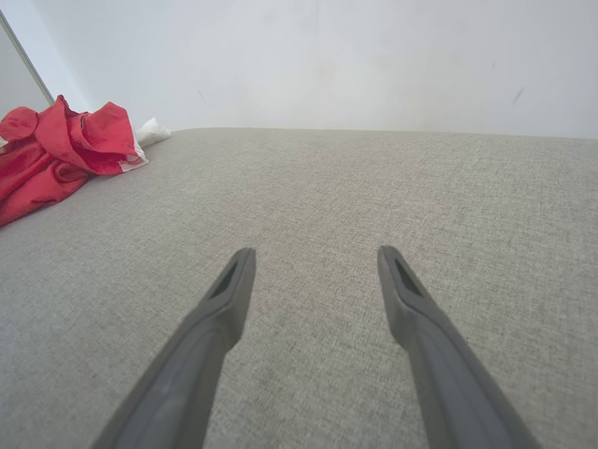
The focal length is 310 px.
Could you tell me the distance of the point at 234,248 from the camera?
0.609 ft

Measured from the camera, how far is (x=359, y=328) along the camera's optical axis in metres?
0.118

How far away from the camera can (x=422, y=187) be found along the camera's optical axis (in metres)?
0.191

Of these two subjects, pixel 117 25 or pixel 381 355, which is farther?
pixel 117 25

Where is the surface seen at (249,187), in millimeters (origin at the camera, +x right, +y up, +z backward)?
(-39, 30, -252)

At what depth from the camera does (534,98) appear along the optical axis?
356mm

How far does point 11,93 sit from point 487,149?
118.2 centimetres

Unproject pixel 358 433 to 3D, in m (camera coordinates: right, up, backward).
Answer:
(0.018, -0.065, -0.088)

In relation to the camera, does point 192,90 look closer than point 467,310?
No

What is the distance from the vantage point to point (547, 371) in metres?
0.084

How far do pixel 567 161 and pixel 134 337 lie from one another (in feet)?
0.891

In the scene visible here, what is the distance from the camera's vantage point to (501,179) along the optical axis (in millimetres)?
178

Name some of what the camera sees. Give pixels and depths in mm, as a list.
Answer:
- garment [22, 156]: 353 mm

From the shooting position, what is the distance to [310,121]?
57.1cm

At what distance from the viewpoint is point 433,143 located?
25.2cm

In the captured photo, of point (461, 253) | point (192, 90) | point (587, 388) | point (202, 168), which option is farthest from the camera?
point (192, 90)

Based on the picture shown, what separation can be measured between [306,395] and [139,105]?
95.4 cm

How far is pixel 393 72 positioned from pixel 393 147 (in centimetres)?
24.6
